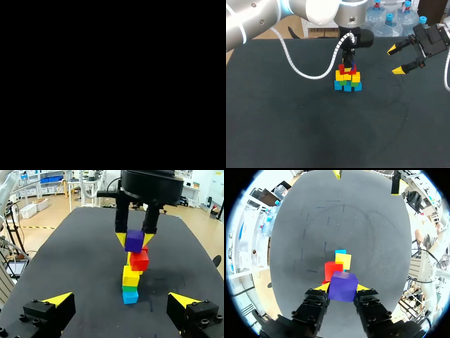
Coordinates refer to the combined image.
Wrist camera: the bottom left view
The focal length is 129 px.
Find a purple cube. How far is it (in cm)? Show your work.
Position in the image: (134, 240)
Endpoints: (132, 252), (136, 230)
Apparent span = √((136 − 132)² + (252 − 230)²) = 22 px
Physical span ≈ 4.2 cm
Depth = focal length × physical span / apparent span = 129 × 4.2 / 22 = 24.6 cm
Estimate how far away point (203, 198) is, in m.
4.103
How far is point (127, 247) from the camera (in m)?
0.234
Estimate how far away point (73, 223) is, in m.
0.573
